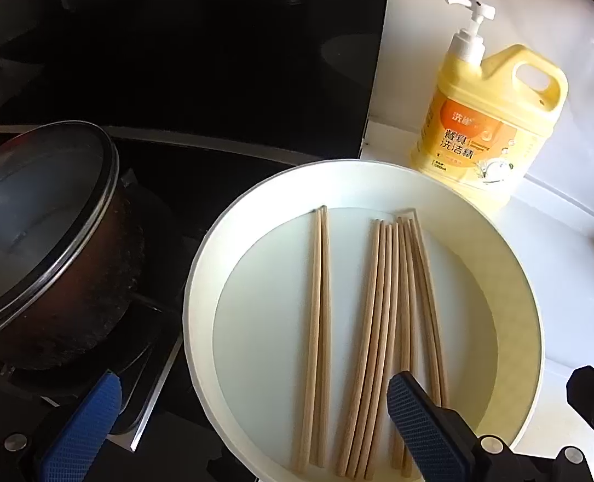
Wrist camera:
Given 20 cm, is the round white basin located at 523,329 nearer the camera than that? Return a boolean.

False

